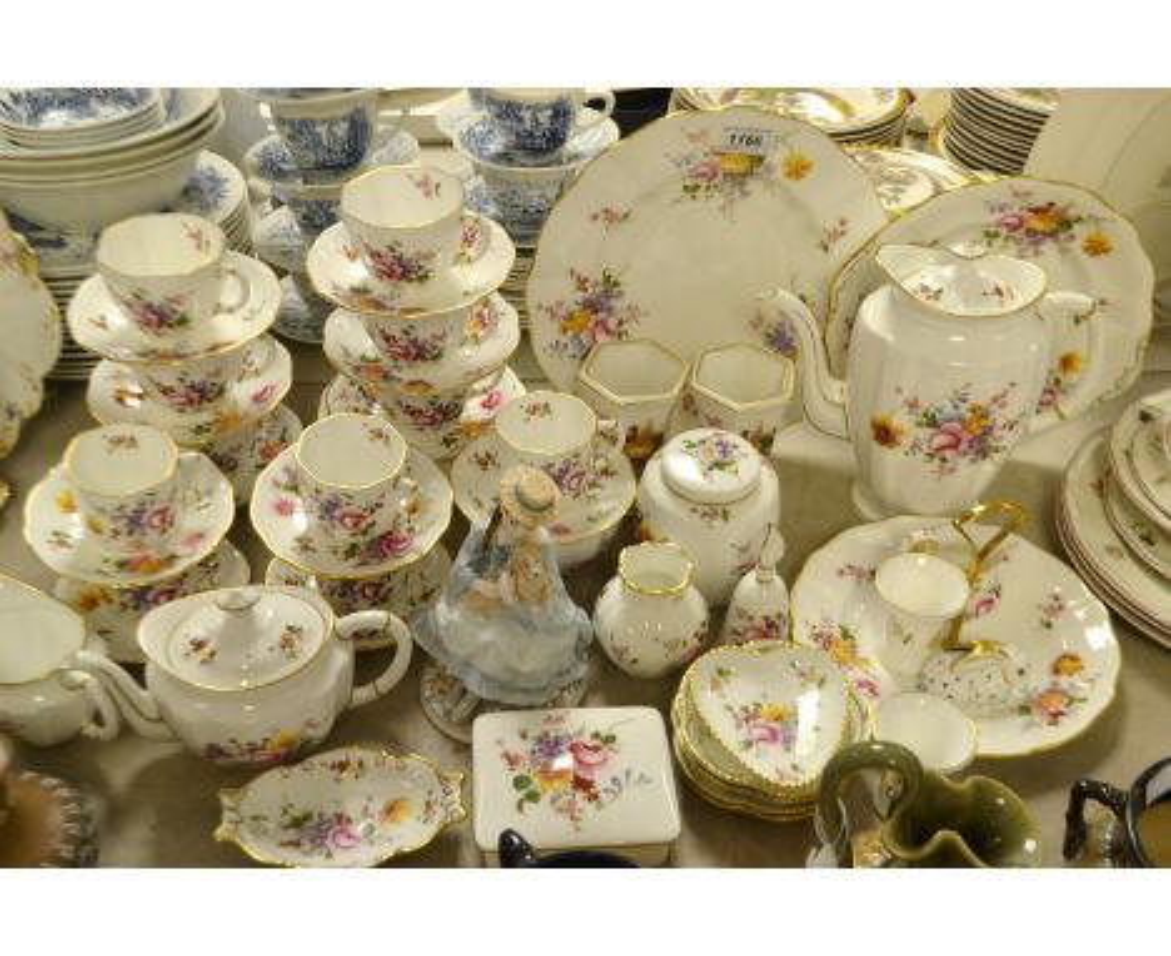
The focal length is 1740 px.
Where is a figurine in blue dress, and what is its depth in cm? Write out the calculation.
Pixel: (509, 604)
Edges: (501, 701), (521, 466)
Size in pixels = √((521 − 501)² + (701 − 466)²) = 236 px
True size ≈ 15.8 cm
Distance from the camera = focal length × true size / size in pixels = 1740 × 15.8 / 236 = 116.5 cm
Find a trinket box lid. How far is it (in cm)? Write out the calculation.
Pixel: (576, 782)
Edges: (474, 767), (676, 794)
Size in pixels = √((676 − 474)² + (794 − 767)²) = 204 px
True size ≈ 13.3 cm
Distance from the camera = focal length × true size / size in pixels = 1740 × 13.3 / 204 = 113.4 cm
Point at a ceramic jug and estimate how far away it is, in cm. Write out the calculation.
Pixel: (937, 374)
Edges: (854, 501), (1037, 266)
Size in pixels = √((1037 − 854)² + (501 − 266)²) = 298 px
True size ≈ 21.0 cm
Distance from the camera = focal length × true size / size in pixels = 1740 × 21.0 / 298 = 122.6 cm
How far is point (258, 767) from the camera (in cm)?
115.7
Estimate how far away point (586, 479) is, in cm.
125.4
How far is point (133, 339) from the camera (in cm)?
122.8
